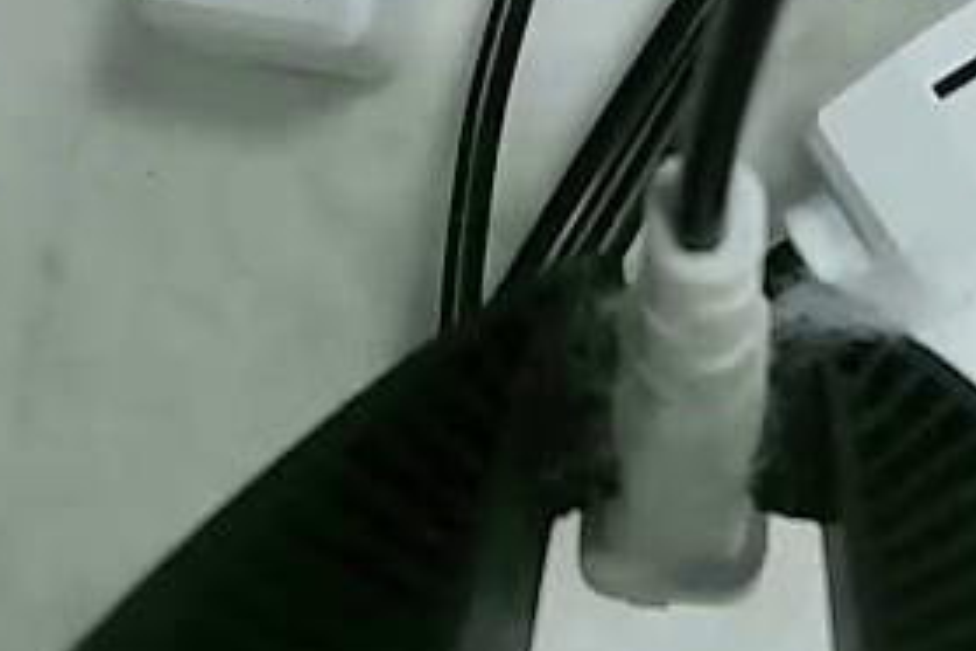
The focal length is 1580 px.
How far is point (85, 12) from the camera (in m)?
0.203
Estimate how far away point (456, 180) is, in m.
0.191
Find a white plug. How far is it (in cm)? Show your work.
Position in the image: (673, 509)
Endpoints: (612, 377), (769, 393)
Span in the image = √((769 - 612)² + (393 - 377)²) = 158 px
True span ≈ 1.2 cm
Distance from the camera = focal length · true span / span in the image = 1580 · 1.2 / 158 = 12.0 cm
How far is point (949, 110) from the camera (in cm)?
17.3
